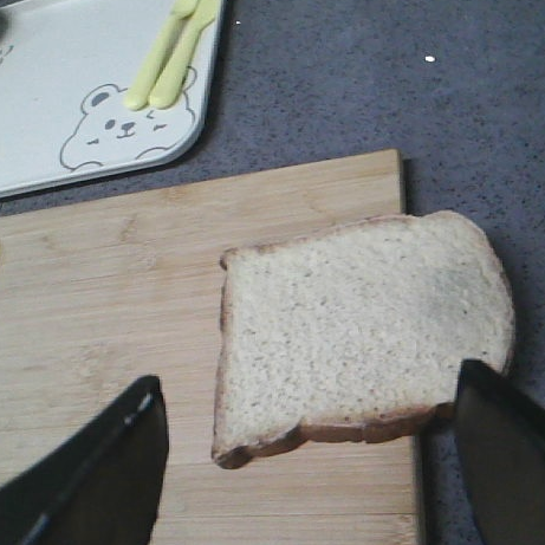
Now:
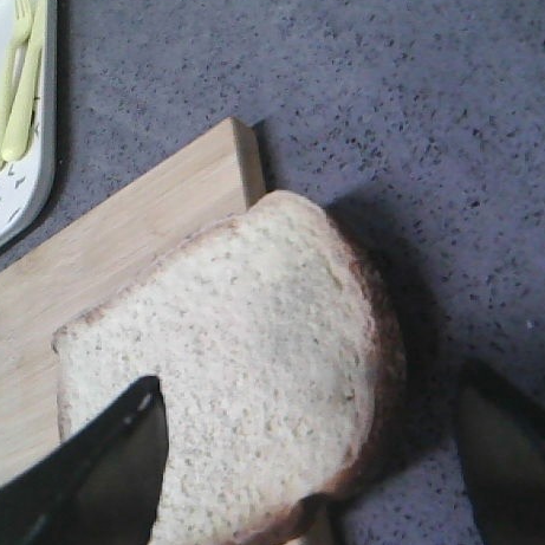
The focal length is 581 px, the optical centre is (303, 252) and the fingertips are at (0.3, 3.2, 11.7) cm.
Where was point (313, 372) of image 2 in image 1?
[459, 331]
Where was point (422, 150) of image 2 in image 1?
[537, 221]
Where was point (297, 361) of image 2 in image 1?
[448, 321]
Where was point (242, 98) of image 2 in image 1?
[394, 138]
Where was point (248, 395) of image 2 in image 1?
[404, 333]
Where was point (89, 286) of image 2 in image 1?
[240, 228]
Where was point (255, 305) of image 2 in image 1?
[419, 278]
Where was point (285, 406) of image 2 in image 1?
[434, 346]
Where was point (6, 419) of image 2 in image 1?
[133, 304]
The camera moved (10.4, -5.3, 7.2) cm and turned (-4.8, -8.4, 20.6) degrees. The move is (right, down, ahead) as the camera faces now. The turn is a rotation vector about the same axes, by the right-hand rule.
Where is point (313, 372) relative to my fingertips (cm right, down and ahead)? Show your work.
Match in image 1: (459, 331)
Lens distortion: small
Without the rotation = (459, 331) rotated by (4.8, 8.4, -20.6) degrees = (563, 207)
Shift in x = 563 - 313 = 250 px
Pixels from centre = 563 - 303 = 260 px
Depth = (focal length · move right - pixels from centre · move ahead) / shift = (581 · 10.4 - 260 · 7.2) / 250 = (6042.4 - 1872) / 250 = 4170.4 / 250 = 16.7 cm
Right of the camera = (x - centre x) · depth / focal length = (313 - 303) · 16.7 / 581 = 0.3 cm
Down from the camera = (y - centre y) · depth / focal length = (372 - 252) · 16.7 / 581 = 3.4 cm
From the fingertips = (right, down, depth) - fingertips = (0.3, 3.4, 16.7) - (0.3, 3.2, 11.7) = (0.0, 0.2, 5.0) cm
If I closed now, would that point be between the fingertips? no
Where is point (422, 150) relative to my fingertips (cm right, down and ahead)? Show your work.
Match in image 1: (537, 221)
Lens distortion: small
Without the rotation = (537, 221) rotated by (4.8, 8.4, -20.6) degrees = (607, 65)
Shift in x = 607 - 422 = 185 px
Pixels from centre = 607 - 303 = 304 px
Depth = (focal length · move right - pixels from centre · move ahead) / shift = (581 · 10.4 - 304 · 7.2) / 185 = (6042.4 - 2188.8) / 185 = 3853.6 / 185 = 20.8 cm
Right of the camera = (x - centre x) · depth / focal length = (422 - 303) · 20.8 / 581 = 4.3 cm
Down from the camera = (y - centre y) · depth / focal length = (150 - 252) · 20.8 / 581 = -3.7 cm
From the fingertips = (right, down, depth) - fingertips = (4.3, -3.7, 20.8) - (0.3, 3.2, 11.7) = (4.0, -6.9, 9.1) cm
If I closed now, would that point be between the fingertips? no
